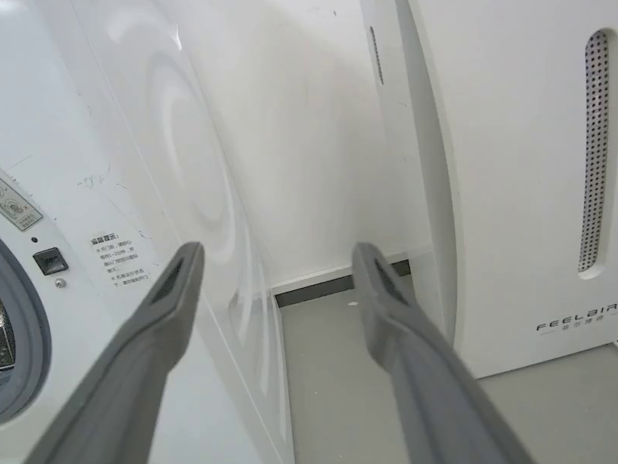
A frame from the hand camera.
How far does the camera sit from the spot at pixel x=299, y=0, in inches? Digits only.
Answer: 27.1
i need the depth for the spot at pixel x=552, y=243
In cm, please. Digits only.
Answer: 51.9
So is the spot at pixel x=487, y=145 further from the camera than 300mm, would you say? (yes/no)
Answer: yes
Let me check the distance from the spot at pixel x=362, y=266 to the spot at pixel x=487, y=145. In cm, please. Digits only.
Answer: 40.5
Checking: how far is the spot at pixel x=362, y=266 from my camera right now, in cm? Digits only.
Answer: 10.6
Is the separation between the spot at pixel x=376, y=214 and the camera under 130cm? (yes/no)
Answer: yes
